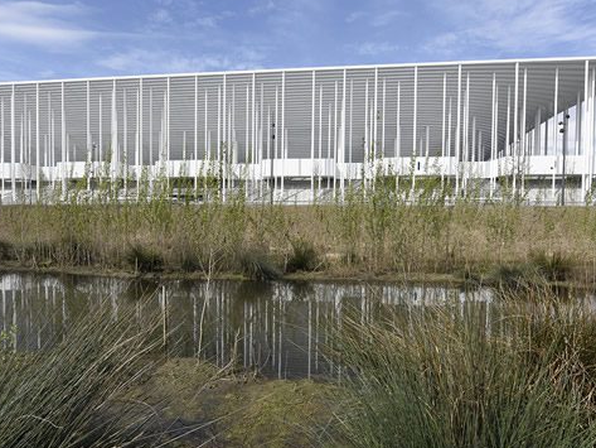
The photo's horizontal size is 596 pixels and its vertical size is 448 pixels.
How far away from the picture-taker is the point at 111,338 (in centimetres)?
261

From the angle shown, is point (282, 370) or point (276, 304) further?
point (276, 304)

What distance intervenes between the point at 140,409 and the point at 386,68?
31511 millimetres

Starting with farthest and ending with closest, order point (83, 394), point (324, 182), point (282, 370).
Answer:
point (324, 182)
point (282, 370)
point (83, 394)

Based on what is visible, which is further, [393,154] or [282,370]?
[393,154]

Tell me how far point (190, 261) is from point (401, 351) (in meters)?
10.9

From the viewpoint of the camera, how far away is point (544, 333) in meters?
2.97

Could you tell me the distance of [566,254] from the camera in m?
13.4

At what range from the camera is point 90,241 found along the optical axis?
13.8 meters

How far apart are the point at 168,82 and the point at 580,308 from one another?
32947 millimetres

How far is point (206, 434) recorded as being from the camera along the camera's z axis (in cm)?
368

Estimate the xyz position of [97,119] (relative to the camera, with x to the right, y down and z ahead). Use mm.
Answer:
(-14272, -7441, 39902)

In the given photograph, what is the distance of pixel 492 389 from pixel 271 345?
4974 millimetres

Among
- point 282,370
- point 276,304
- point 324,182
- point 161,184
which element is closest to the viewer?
point 282,370

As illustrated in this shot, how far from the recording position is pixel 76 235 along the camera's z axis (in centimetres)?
1390

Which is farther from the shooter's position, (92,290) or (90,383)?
(92,290)

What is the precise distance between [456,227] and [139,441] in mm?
12247

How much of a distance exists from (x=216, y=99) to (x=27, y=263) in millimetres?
23498

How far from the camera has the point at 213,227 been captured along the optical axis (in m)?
12.2

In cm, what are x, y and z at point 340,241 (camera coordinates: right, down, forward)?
(102, 44, 1408)

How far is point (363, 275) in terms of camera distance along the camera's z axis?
42.3ft

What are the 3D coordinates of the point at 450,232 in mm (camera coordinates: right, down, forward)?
(3557, 215, 13772)

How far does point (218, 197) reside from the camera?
12402 mm
